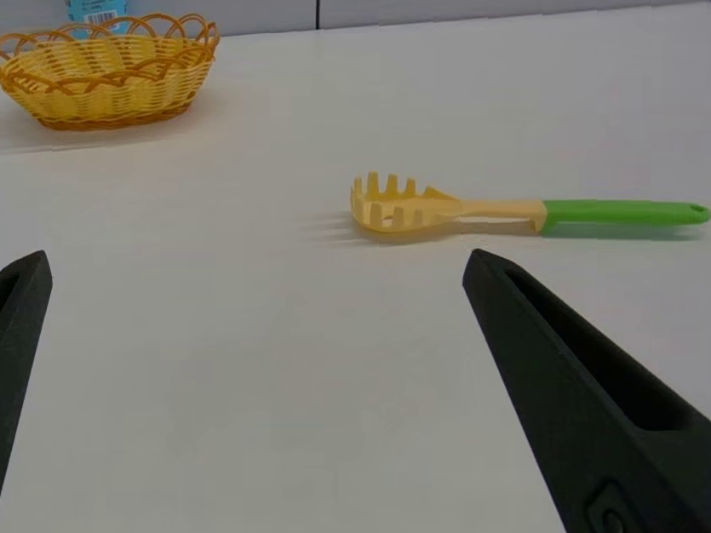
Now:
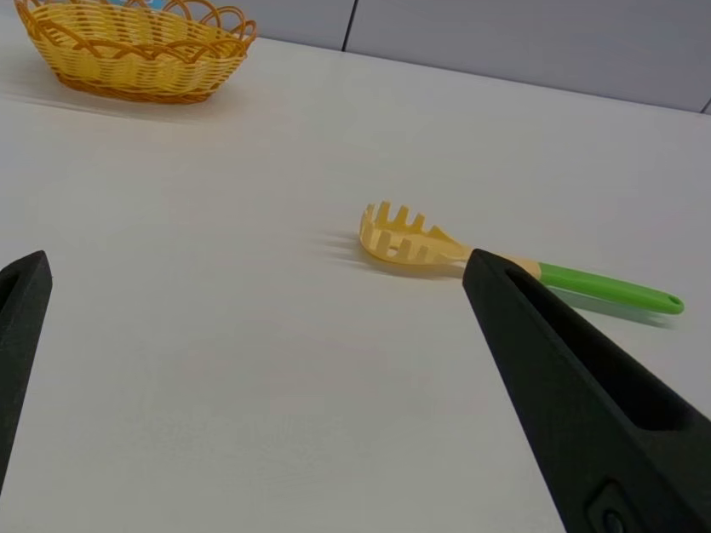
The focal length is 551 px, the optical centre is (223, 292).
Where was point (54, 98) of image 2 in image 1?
[40, 143]
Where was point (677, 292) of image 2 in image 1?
[699, 200]
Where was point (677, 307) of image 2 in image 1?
[702, 216]
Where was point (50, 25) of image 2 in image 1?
[20, 76]
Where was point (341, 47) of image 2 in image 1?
[315, 25]
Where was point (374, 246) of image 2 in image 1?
[367, 220]
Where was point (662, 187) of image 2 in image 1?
[673, 92]
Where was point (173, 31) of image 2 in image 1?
[141, 52]
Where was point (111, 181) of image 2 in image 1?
[102, 212]
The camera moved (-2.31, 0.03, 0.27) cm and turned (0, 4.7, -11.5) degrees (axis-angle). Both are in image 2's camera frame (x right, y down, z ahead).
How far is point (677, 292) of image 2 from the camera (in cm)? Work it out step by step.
Same point in image 1: (699, 200)
Lens distortion: small
With the camera's turn undone = (699, 200) rotated by (0, -4.7, 11.5) degrees = (633, 292)
Parallax in x = 633 - 677 = -44 px
Pixels from centre = 633 - 223 = 410 px
Depth = (focal length * move right - pixels from centre * move ahead) / parallax = (551 * (-2.31) - 410 * 0.27) / (-44) = (-1272.81 - 110.7) / (-44) = -1383.51 / (-44) = 31.4 cm
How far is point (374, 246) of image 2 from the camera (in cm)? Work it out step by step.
Same point in image 1: (367, 220)
Lens distortion: small
With the camera's turn undone = (367, 220) rotated by (0, -4.7, 11.5) degrees = (331, 246)
Parallax in x = 331 - 374 = -43 px
Pixels from centre = 331 - 223 = 108 px
Depth = (focal length * move right - pixels from centre * move ahead) / parallax = (551 * (-2.31) - 108 * 0.27) / (-43) = (-1272.81 - 29.16) / (-43) = -1301.97 / (-43) = 30.3 cm
